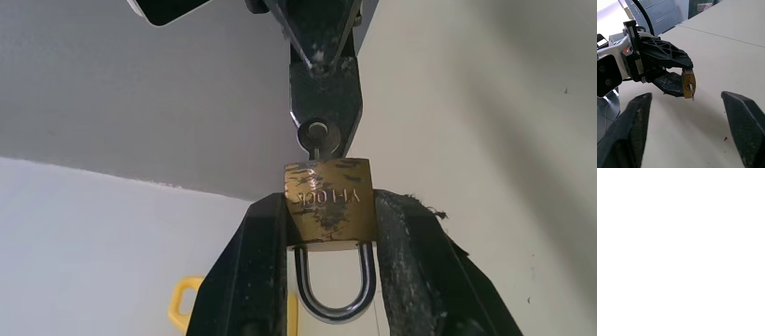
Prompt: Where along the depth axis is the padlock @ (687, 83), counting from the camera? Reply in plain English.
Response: Relative to the camera, the padlock @ (687, 83) sits at a depth of 0.119m.

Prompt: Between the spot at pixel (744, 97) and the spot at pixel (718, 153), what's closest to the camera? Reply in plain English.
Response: Between the spot at pixel (718, 153) and the spot at pixel (744, 97), the nearer to the camera turns out to be the spot at pixel (744, 97).

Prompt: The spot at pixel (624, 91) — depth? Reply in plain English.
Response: The distance between the lens and the spot at pixel (624, 91) is 0.410m.

